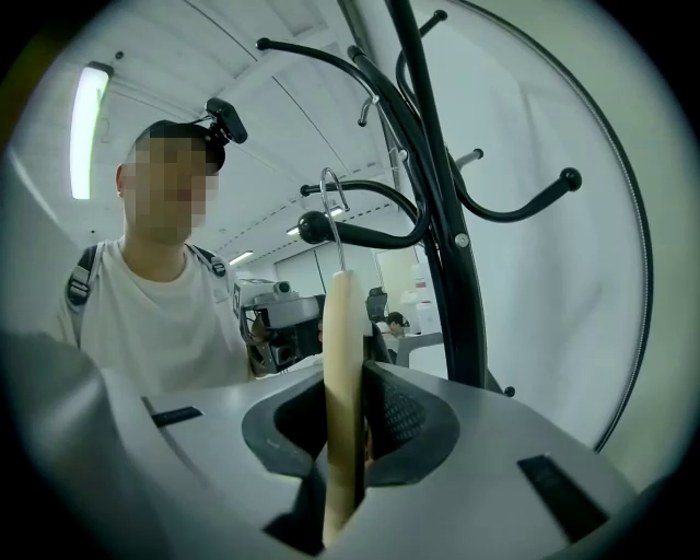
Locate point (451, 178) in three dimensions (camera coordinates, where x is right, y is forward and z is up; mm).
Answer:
(84, 115, 85)

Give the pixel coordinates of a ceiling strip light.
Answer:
(85, 131)

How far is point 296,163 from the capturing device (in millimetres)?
1791

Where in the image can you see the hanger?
[340, 328]

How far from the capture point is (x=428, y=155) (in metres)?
0.127

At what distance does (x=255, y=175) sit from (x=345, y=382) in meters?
2.515

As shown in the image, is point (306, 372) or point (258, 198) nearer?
point (306, 372)

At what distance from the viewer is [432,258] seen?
0.497 feet

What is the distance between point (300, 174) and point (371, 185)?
7.830 feet

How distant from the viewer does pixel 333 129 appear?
138.0cm

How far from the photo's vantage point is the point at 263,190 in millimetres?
2129

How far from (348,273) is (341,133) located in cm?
210.1

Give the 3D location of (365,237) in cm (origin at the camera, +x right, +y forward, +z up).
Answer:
(1.0, 11.7, 3.0)

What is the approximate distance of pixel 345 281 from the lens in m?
0.100

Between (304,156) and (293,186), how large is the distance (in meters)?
0.633

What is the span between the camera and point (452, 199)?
121 millimetres

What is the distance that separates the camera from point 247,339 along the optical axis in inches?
8.44

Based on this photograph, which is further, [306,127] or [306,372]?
[306,127]
